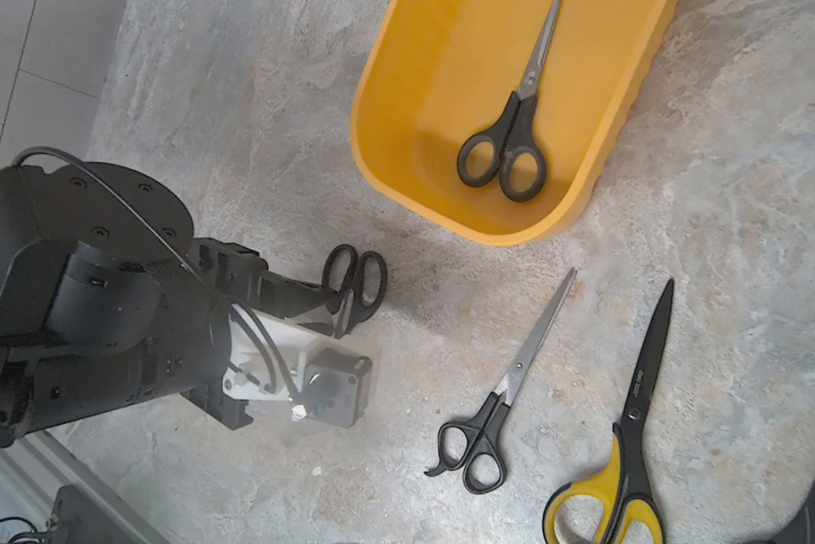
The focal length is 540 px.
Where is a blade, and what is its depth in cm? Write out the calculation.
Pixel: (518, 367)
Edges: (502, 398), (557, 287)
Size in the image = sqrt((557 - 502)**2 + (398 - 287)**2) = 124 px
Real size ~ 7.9 cm
Depth = focal length * real size / size in the image = 540 * 7.9 / 124 = 34.4 cm
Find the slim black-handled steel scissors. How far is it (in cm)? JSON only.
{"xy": [806, 534], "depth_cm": 27.8}
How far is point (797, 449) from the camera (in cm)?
28.9
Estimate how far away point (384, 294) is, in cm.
41.8
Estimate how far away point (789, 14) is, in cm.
31.0
